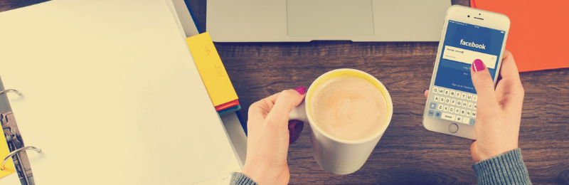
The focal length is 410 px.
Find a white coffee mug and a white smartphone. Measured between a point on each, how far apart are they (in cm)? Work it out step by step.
White coffee mug: at (335, 146), depth: about 34.6 cm
White smartphone: at (456, 66), depth: about 46.4 cm
Offset across the image: about 16.8 cm
Depth offset = 46.4 - 34.6 = 11.8 cm
Distance = sqrt(offset across the image^2 + depth offset^2) = sqrt(16.8^2 + 11.8^2) = 20.5 cm
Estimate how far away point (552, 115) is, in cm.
47.9
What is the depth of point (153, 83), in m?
0.441
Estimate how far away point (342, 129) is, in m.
0.368
